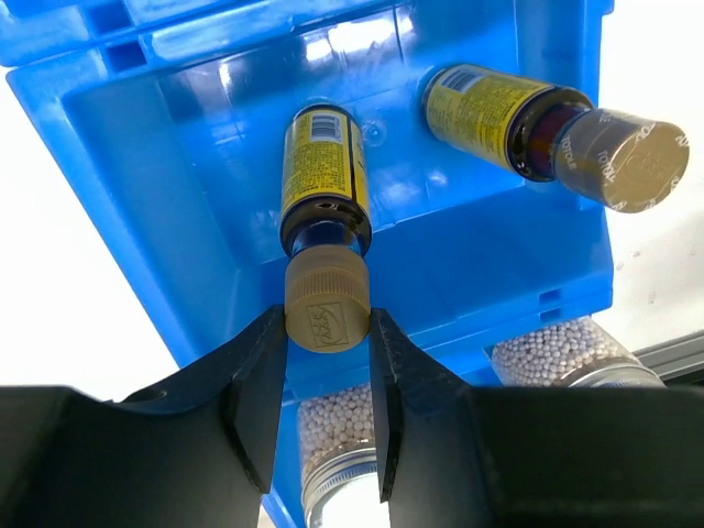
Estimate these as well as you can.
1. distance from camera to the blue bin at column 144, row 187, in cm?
About 17.9 centimeters from the camera.
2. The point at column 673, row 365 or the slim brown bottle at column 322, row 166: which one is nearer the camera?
The slim brown bottle at column 322, row 166 is closer to the camera.
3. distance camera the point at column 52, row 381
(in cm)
Approximately 31.3 centimeters.
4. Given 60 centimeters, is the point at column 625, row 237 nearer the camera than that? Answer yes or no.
yes
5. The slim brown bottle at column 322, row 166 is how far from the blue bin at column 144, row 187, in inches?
I'd say 3.0 inches.
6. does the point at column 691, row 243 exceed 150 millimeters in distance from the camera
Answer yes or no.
yes
